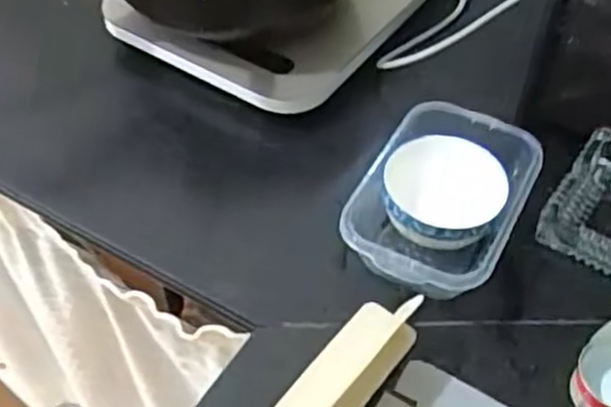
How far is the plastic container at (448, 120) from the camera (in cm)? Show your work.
Edges: (477, 111), (398, 283)
Physical span ≈ 17.5 cm
Span in pixels = √((477 - 398)² + (283 - 111)²) = 189 px
Focal length ≈ 730 px
Distance from the camera = focal length × physical span / span in pixels = 730 × 17.5 / 189 = 67.6 cm
